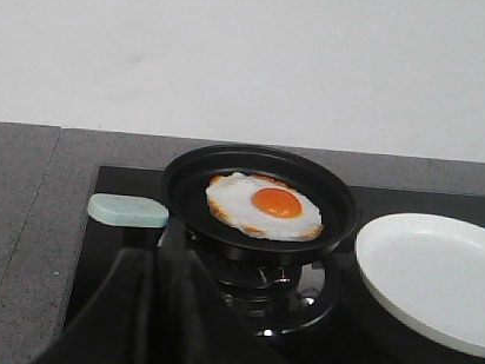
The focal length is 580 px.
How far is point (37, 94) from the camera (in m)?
0.746
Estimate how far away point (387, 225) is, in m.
0.583
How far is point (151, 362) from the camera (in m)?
0.093
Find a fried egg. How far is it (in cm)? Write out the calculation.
Location: (258, 205)
Edges: (207, 199), (320, 215)
Apparent span = sqrt((320 - 207)**2 + (215 - 199)**2) = 114 px
Actual span ~ 9.6 cm
Distance from the camera = focal length * actual span / apparent span = 580 * 9.6 / 114 = 48.8 cm
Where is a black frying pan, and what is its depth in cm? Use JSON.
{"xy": [190, 172], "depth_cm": 53.3}
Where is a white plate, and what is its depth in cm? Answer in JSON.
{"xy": [451, 278], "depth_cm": 54.0}
